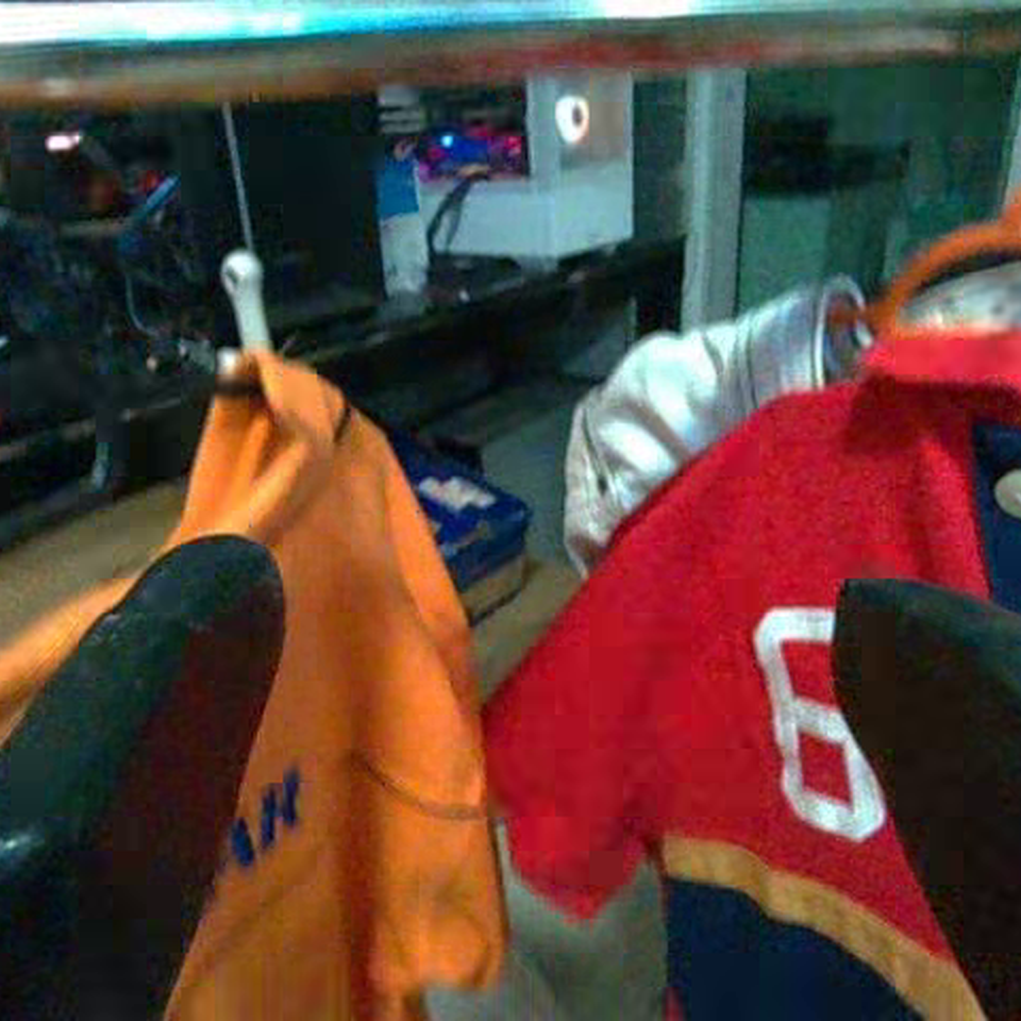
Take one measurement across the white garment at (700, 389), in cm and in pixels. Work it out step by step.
Actual size ≈ 15.5 cm
Endpoints: (566, 493), (845, 279)
Size in pixels = √((845 − 566)² + (493 − 279)²) = 352 px
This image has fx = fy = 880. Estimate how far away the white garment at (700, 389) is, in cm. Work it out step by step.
Distance from the camera = focal length × actual size / size in pixels = 880 × 15.5 / 352 = 38.8 cm
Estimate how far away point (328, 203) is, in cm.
88.1
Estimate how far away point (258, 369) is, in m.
0.295
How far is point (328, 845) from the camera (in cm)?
35.4
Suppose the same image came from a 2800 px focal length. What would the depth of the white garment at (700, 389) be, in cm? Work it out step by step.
Distance from the camera = focal length × actual size / size in pixels = 2800 × 15.5 / 352 = 123.3 cm
